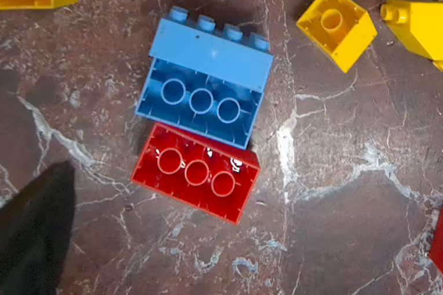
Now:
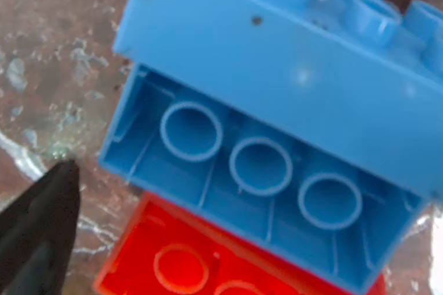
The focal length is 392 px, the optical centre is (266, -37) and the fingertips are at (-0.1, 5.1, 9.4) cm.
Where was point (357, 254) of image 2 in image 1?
[241, 131]
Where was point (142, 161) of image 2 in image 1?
[153, 110]
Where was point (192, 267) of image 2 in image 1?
[175, 159]
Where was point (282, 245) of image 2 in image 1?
[211, 134]
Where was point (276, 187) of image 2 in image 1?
[208, 109]
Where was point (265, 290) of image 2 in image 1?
[207, 161]
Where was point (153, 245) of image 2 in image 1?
[157, 151]
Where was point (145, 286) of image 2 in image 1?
[153, 175]
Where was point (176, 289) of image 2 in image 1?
[167, 172]
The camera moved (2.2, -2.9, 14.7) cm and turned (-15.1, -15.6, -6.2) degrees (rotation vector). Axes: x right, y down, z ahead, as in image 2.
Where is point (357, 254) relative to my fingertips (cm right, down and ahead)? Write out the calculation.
Match in image 1: (241, 131)
Lens distortion: small
Without the rotation = (241, 131) rotated by (15.1, 15.6, 6.2) degrees = (336, 22)
Disparity in y = 22 − 254 = -232 px
Pixels from centre = 22 − (-37) = 59 px
Depth = (focal length × move down − pixels from centre × move ahead) / disparity = (392 × (-2.9) − 59 × 14.7) / (-232) = (-1136.8 − 867.3) / (-232) = -2004.1 / (-232) = 8.6 cm
Right of the camera ≈ 2.0 cm
Down from the camera ≈ 6.0 cm
Offset = (right, down, depth) − fingertips = (2.0, 6.0, 8.6) − (-0.1, 5.1, 9.4) = (2.1, 0.9, -0.8) cm
If I closed now, would that point be between the fingertips? maybe
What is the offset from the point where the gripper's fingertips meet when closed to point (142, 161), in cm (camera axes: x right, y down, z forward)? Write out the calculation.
Match in image 1: (153, 110)
Lens distortion: small
Without the rotation = (153, 110) rotated by (15.1, 15.6, 6.2) degrees = (258, -10)
Disparity in y = -10 − 161 = -171 px
Pixels from centre = -10 − (-37) = 27 px
Depth = (focal length × move down − pixels from centre × move ahead) / disparity = (392 × (-2.9) − 27 × 14.7) / (-171) = (-1136.8 − 396.9) / (-171) = -1533.7 / (-171) = 9.0 cm
Right of the camera ≈ -2.9 cm
Down from the camera ≈ 4.3 cm
Offset = (right, down, depth) − fingertips = (-2.9, 4.3, 9.0) − (-0.1, 5.1, 9.4) = (-2.8, -0.8, -0.4) cm
If I closed now, would that point be between the fingertips? maybe
